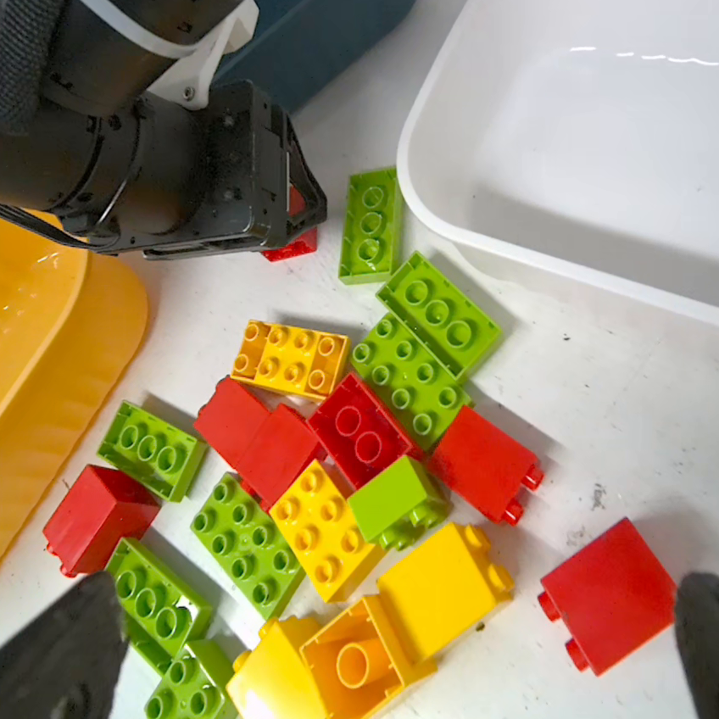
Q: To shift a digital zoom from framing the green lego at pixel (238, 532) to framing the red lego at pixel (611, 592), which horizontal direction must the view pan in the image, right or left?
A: right
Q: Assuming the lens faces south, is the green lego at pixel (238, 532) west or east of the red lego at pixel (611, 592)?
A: east
